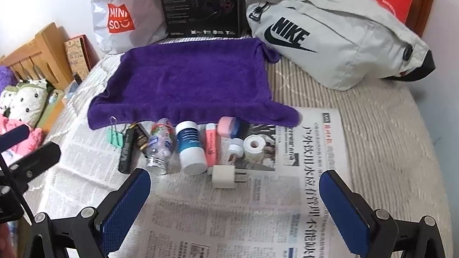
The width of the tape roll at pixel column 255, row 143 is 1 in.
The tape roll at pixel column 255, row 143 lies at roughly 11 in from the camera.
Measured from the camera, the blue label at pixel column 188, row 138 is 11 in away.
